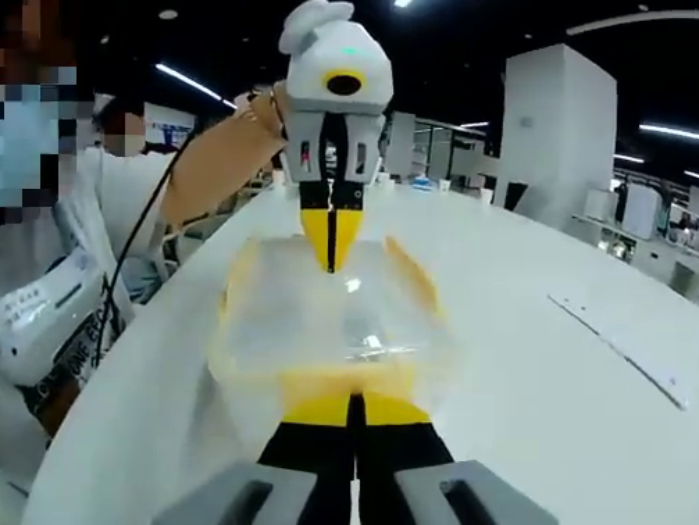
**Question:** I'd like the distance from the camera to pixel (455, 452). Use millimetres. Write numbers in words.
**Answer:** One hundred fifty-three millimetres

**Question:** I'd like the distance from the camera to pixel (425, 138). Use millimetres. Write numbers in words.
**Answer:** Five thousand six hundred fifty-two millimetres

**Question:** I'd like the distance from the camera to pixel (235, 128). Use millimetres. Write numbers in words.
**Answer:** Two hundred seventy millimetres

**Question:** I'd like the distance from the camera to pixel (434, 271). Use millimetres. Write numbers in words.
**Answer:** Four hundred fifty-six millimetres

